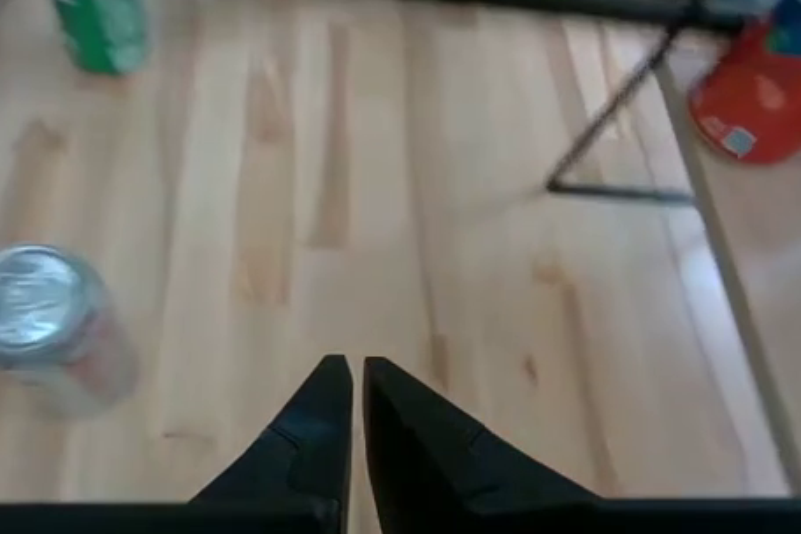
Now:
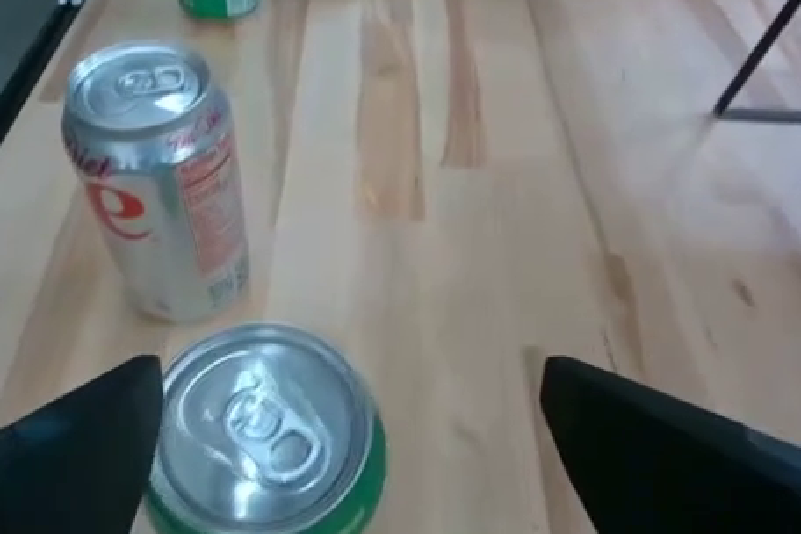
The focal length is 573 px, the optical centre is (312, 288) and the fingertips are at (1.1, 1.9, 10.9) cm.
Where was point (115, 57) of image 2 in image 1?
[0, 260]
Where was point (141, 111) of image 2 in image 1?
[29, 326]
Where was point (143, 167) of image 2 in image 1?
[34, 366]
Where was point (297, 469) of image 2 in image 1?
out of view
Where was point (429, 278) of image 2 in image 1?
[289, 365]
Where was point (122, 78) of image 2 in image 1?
[9, 287]
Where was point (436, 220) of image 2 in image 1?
[299, 304]
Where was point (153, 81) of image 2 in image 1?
[36, 292]
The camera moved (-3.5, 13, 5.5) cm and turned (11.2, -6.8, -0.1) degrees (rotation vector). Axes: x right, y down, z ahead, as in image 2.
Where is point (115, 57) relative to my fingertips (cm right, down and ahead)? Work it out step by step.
In image 1: (0, 260)
Lens distortion: small
Without the rotation = (0, 260) rotated by (-11.2, 6.8, 0.1) degrees = (81, 371)
Parallax in y = 371 − 57 = 314 px
Pixels from centre = 371 − 288 = 83 px
Depth = (focal length × move down − pixels from centre × move ahead) ÷ parallax = (573 × 13 − 83 × 5.5) ÷ 314 = (7449 − 456.5) ÷ 314 = 6992.5 ÷ 314 = 22.3 cm
Right of the camera ≈ -7.8 cm
Down from the camera ≈ -9.1 cm
From the fingertips = (right, down, depth) − fingertips = (-7.8, -9.1, 22.3) − (1.1, 1.9, 10.9) = (-8.9, -11.0, 11.4) cm
Would the fingertips close on that exact spot? no
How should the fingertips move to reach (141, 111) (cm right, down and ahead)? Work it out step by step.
In image 1: (29, 326)
Lens distortion: small
Without the rotation = (29, 326) rotated by (-11.2, 6.8, 0.1) degrees = (102, 436)
Parallax in y = 436 − 111 = 325 px
Pixels from centre = 436 − 288 = 148 px
Depth = (focal length × move down − pixels from centre × move ahead) ÷ parallax = (573 × 13 − 148 × 5.5) ÷ 325 = (7449 − 814) ÷ 325 = 6635 ÷ 325 = 20.4 cm
Right of the camera = (x − centre x) × depth ÷ focal length = (141 − 312) × 20.4 ÷ 573 = -6.1 cm
Down from the camera = (y − centre y) × depth ÷ focal length = (111 − 288) × 20.4 ÷ 573 = -6.3 cm
From the fingertips = (right, down, depth) − fingertips = (-6.1, -6.3, 20.4) − (1.1, 1.9, 10.9) = (-7.2, -8.2, 9.5) cm
Would the fingertips close on that exact spot? no
